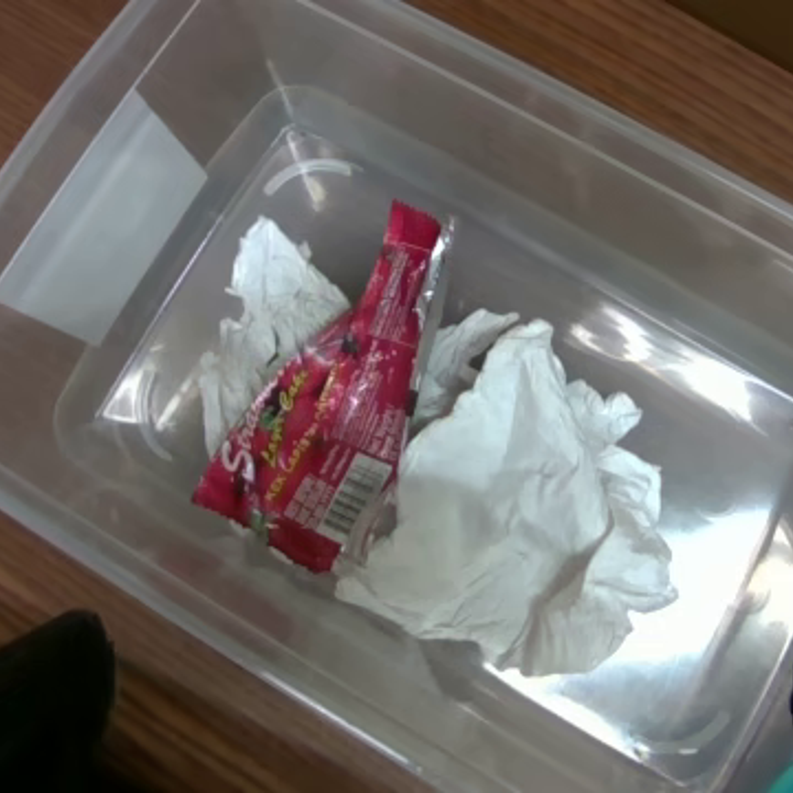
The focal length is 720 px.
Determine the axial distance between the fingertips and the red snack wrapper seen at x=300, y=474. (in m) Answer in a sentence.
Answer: Counting only the direction the gripper points, the red snack wrapper is ahead of the jaw tips by 0.154 meters.
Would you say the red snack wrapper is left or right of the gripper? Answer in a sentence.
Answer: To bring the tool in line with the red snack wrapper, nudge it left.
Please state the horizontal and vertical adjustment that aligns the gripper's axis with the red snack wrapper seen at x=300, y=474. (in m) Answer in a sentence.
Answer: To center the red snack wrapper seen at x=300, y=474 on the tool axis, the gripper moves 0.057 meters left and 0.069 meters down.
